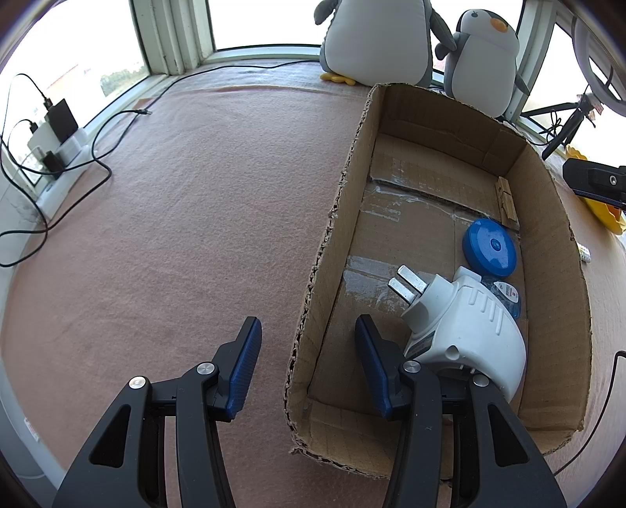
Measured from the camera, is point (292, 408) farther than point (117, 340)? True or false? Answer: false
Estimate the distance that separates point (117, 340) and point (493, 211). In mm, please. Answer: 321 mm
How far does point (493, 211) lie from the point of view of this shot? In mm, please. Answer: 169 mm
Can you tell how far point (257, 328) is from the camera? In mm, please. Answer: 113 mm
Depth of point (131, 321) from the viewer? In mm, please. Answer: 131 mm
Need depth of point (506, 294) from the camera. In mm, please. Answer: 116 mm
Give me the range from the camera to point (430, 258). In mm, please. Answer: 151 mm
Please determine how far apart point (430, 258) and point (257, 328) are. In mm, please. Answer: 120 mm
